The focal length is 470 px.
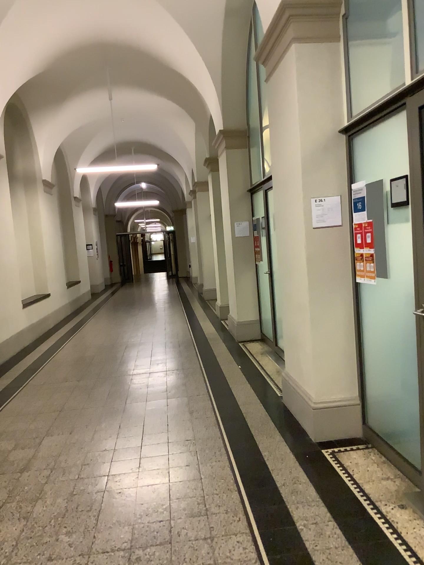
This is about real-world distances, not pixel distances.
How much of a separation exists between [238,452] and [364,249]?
1649mm

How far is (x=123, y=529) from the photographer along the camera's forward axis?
2.45 m

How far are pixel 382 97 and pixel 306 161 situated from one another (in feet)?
2.33

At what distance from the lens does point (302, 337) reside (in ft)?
11.2

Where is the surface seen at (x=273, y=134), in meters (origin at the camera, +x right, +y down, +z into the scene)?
(0.49, -1.10, 3.64)

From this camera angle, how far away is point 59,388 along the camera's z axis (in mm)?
4949

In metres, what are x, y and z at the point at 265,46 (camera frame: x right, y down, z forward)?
(0.39, -1.68, 3.43)

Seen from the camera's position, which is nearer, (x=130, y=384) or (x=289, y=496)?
(x=289, y=496)

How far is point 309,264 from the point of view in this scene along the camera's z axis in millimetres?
3301

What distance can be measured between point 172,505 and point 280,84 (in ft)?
9.42

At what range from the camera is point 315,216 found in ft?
10.8

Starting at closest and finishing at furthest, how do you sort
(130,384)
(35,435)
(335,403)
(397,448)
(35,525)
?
(35,525) → (397,448) → (335,403) → (35,435) → (130,384)

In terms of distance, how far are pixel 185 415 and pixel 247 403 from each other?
564 millimetres

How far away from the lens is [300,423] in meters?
3.59

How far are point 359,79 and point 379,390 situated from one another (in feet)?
7.35

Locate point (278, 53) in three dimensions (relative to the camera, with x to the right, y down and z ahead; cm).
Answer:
(47, -157, 330)

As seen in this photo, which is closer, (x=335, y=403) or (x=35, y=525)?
(x=35, y=525)

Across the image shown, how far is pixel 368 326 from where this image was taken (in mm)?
3412

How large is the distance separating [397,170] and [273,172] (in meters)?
1.30

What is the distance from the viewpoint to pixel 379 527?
91.1 inches

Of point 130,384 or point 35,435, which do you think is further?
point 130,384

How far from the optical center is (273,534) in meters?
2.34

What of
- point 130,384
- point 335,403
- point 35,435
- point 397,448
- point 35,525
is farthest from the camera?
point 130,384
